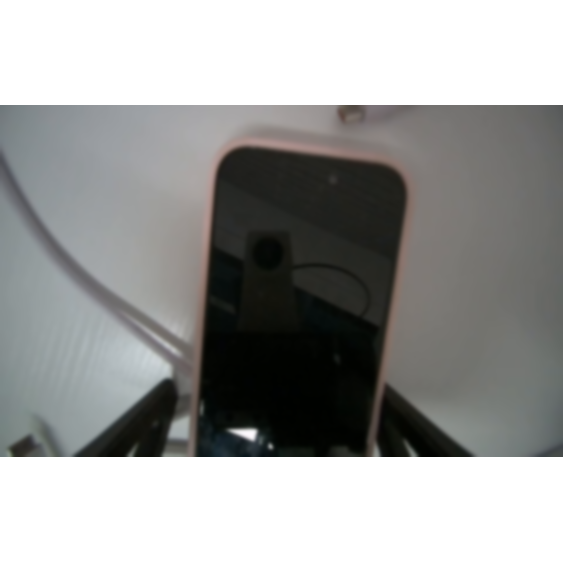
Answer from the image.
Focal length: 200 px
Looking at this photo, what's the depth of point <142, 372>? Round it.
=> approximately 0.10 m
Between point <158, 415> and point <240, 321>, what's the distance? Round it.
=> approximately 0.05 m
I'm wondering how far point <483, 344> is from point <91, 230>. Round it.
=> approximately 0.19 m
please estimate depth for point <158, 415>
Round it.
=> approximately 0.08 m
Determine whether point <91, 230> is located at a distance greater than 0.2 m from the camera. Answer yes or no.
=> no
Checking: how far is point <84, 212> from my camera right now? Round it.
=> approximately 0.08 m
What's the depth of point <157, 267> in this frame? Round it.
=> approximately 0.09 m
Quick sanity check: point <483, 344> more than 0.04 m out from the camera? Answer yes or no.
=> yes
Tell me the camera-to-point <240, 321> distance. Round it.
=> approximately 0.08 m
